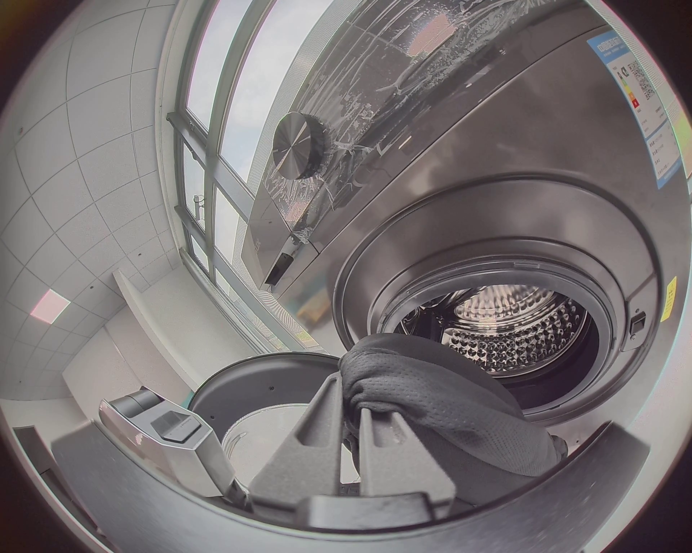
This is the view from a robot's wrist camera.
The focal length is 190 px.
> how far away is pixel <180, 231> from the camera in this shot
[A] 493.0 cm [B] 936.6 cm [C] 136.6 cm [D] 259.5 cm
D
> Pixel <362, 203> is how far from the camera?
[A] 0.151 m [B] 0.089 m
A
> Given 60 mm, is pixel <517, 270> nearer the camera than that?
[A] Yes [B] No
B
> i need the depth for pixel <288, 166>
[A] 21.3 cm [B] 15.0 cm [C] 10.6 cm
B
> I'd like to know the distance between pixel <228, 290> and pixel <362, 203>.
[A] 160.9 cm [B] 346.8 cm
B
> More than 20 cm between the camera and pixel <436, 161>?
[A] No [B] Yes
A
